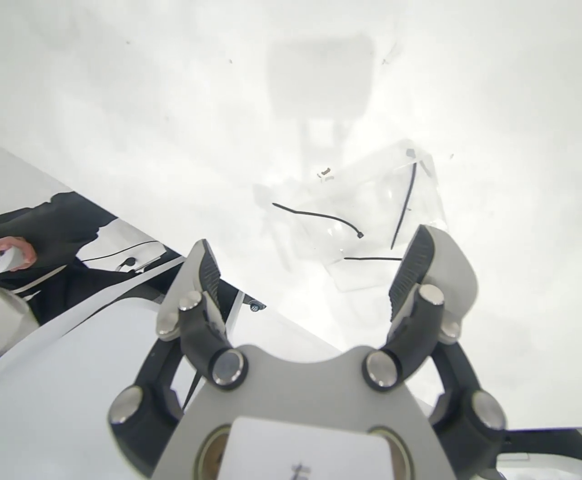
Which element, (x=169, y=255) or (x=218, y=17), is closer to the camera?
(x=218, y=17)

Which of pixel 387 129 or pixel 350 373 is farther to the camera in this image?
pixel 387 129

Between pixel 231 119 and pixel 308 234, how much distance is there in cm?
12.0

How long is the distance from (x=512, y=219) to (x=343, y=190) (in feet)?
0.433

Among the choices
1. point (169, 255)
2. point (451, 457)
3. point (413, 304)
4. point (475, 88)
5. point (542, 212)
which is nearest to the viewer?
point (451, 457)

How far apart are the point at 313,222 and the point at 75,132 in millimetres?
245

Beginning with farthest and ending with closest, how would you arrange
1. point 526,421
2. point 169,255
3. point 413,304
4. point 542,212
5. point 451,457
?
point 169,255 → point 526,421 → point 542,212 → point 413,304 → point 451,457

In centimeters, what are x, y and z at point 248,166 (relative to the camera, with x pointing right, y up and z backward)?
(-5.3, 5.1, -17.8)

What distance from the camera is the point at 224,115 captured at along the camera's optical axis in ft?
0.521

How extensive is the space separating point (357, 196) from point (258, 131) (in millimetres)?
97

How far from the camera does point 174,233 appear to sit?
0.244 m

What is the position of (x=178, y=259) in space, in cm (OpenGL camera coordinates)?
(-39.4, -10.5, -60.9)

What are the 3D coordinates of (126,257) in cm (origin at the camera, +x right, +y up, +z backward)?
(-124.1, -22.4, -137.8)

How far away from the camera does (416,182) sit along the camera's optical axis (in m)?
0.157

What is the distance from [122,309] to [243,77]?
338 millimetres

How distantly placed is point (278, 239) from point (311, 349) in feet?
5.242

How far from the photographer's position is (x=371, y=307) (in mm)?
245

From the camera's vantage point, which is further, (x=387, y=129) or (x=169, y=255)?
(x=169, y=255)

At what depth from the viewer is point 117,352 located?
251 millimetres

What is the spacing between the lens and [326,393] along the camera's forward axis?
0.055m

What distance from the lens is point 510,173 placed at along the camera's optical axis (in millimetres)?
141

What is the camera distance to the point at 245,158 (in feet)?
0.572

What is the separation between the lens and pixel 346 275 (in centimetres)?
22.4
